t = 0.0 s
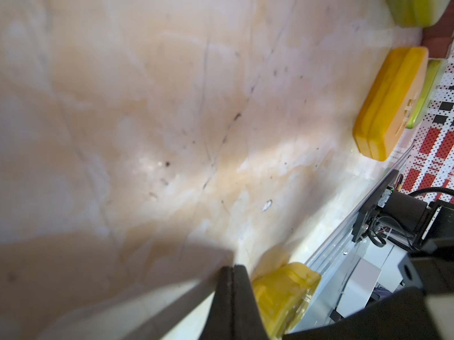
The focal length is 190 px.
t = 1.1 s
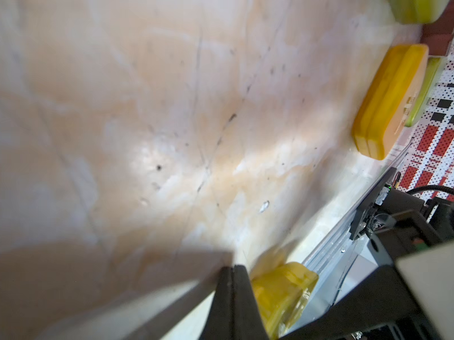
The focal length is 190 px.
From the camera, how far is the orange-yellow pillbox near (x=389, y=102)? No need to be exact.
5 inches.
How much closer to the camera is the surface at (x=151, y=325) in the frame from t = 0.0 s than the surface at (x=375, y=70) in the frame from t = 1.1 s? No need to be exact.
2 inches.
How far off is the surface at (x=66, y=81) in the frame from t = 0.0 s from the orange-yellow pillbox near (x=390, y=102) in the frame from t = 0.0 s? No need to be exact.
7 inches.
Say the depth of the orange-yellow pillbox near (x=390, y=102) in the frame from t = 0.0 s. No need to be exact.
5 inches.
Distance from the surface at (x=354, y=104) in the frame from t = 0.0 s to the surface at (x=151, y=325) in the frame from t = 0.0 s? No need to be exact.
6 inches.
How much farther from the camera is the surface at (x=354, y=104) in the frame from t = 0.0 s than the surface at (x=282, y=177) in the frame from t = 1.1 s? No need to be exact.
1 inch.
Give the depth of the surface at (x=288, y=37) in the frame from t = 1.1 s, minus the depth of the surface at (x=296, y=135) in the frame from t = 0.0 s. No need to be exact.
-1 inch.
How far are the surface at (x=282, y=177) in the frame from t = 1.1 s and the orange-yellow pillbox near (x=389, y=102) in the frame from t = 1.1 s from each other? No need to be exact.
4 inches.
